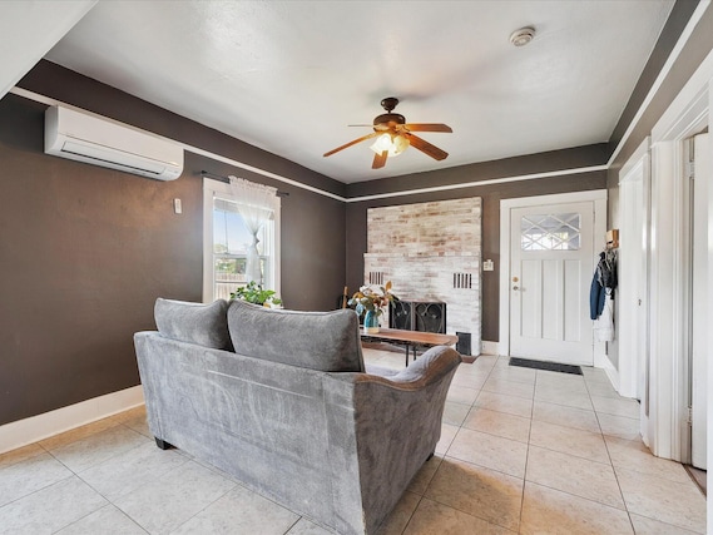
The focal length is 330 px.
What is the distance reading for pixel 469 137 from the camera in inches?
149

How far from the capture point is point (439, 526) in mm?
1532

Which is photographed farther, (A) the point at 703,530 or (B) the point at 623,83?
(B) the point at 623,83

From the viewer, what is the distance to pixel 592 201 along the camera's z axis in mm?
4137

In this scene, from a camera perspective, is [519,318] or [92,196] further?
[519,318]

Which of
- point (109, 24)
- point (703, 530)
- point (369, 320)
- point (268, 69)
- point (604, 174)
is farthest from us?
point (604, 174)

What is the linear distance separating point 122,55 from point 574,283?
5003 mm

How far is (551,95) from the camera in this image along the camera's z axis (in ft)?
9.61

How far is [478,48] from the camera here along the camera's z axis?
2.26 m

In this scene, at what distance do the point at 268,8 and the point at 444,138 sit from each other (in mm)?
2452

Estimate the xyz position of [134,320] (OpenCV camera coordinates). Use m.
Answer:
(-1.90, 0.45, 2.76)

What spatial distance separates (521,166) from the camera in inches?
177

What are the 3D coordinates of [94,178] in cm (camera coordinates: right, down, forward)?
(-205, -70, 251)

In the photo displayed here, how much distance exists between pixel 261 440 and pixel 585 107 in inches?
147

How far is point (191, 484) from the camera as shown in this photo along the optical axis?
178 cm

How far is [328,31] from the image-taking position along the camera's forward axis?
2.06 meters

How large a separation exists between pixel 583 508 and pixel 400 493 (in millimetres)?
910

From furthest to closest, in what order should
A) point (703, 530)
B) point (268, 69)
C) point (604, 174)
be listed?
1. point (604, 174)
2. point (268, 69)
3. point (703, 530)

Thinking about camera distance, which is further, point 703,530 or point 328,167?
point 328,167

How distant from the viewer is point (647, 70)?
8.05ft

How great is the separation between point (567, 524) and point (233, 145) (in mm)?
4085

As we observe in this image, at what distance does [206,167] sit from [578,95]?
138 inches

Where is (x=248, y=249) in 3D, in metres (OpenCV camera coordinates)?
(-1.31, -0.21, 3.97)
